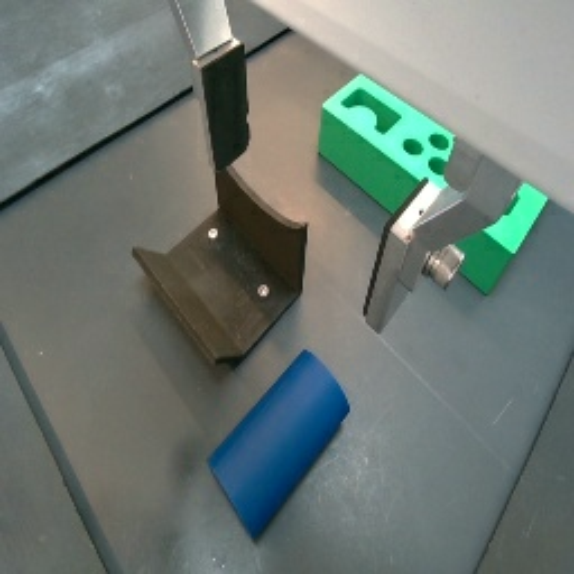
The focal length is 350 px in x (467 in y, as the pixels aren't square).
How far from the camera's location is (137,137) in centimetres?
44.3

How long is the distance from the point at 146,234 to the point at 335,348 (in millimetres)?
218

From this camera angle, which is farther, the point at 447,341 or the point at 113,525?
the point at 447,341

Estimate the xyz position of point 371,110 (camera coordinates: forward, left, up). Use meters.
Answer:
(0.395, -0.103, 0.150)

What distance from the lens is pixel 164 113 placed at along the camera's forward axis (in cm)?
46.8

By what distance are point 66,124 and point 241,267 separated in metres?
0.258

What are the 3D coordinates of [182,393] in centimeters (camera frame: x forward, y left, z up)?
(29.6, 8.3, -6.8)

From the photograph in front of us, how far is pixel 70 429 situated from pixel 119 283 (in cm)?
11.0

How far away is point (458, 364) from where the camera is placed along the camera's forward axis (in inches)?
12.31

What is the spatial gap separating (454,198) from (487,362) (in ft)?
0.882

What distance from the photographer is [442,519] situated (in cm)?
25.6

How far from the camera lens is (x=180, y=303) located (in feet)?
0.974

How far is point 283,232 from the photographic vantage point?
304 mm

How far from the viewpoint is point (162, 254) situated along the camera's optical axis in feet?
1.142

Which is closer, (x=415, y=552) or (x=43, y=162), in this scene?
(x=415, y=552)

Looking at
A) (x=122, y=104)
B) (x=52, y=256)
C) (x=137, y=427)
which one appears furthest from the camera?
(x=122, y=104)

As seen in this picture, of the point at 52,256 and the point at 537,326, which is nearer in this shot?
the point at 537,326

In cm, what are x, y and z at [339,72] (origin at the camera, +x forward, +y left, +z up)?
(52.0, -8.8, 24.0)

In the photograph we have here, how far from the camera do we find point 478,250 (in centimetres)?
33.0

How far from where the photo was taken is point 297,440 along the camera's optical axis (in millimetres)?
248

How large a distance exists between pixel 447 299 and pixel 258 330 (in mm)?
187

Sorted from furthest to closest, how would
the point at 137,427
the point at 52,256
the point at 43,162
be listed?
the point at 43,162
the point at 52,256
the point at 137,427

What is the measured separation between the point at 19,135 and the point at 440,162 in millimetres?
461
